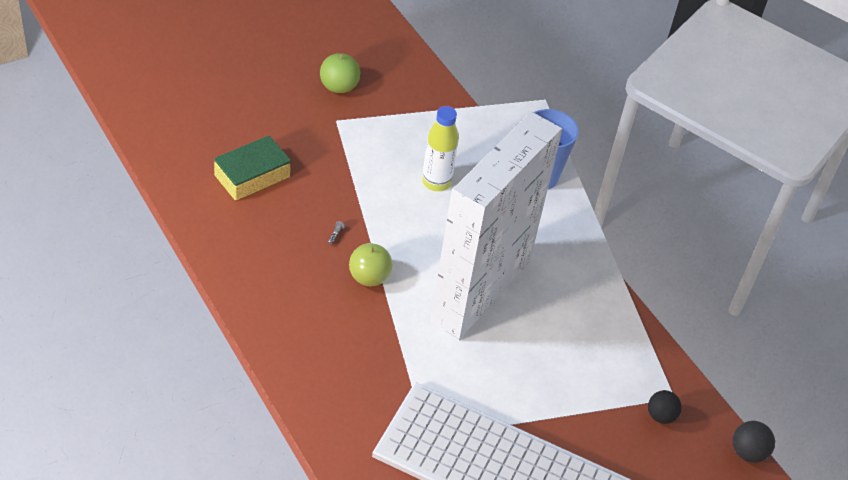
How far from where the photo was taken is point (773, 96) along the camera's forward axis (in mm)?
2848

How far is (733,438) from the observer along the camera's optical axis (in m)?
1.803

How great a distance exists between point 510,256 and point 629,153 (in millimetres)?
1521

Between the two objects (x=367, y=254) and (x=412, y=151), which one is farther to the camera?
(x=412, y=151)

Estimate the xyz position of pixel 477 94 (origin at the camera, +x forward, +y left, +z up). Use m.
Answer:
(3.442, -0.138, 0.376)

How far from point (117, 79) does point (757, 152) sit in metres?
1.308

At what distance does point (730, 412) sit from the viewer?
186.8 centimetres

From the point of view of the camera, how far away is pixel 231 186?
202.4cm

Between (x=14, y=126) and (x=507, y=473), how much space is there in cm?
191.7

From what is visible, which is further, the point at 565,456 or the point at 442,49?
the point at 442,49

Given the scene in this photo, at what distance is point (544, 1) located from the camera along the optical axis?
372.0 centimetres

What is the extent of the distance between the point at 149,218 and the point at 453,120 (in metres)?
1.271

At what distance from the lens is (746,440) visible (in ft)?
5.844

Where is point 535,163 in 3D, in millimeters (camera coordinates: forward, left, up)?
(1776, -149, 102)

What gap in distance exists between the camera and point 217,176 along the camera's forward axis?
2057 millimetres

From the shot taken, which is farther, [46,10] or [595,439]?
[46,10]

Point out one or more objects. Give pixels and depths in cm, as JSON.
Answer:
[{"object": "box", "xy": [493, 224], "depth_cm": 175.6}, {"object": "bottle", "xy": [441, 151], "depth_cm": 202.2}]

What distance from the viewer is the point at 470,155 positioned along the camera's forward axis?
2.149 metres
